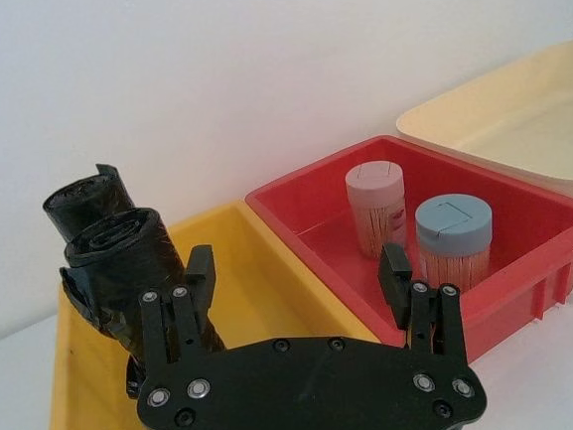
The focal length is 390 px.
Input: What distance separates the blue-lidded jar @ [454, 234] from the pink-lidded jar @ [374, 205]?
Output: Straight line: 0.084 m.
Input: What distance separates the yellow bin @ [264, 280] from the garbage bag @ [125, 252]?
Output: Straight line: 0.201 m.
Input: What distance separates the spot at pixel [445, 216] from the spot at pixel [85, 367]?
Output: Straight line: 0.257 m.
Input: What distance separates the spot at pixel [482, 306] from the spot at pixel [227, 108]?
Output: Straight line: 0.314 m.
